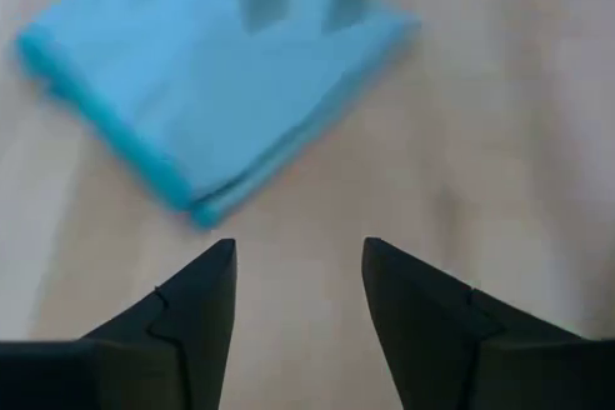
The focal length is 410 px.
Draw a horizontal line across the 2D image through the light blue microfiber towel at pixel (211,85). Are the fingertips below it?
yes
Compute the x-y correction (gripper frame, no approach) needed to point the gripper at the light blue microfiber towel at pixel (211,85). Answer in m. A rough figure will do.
0.04 metres to the left, 0.03 metres up
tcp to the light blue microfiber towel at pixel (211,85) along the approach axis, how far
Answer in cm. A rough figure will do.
about 14 centimetres
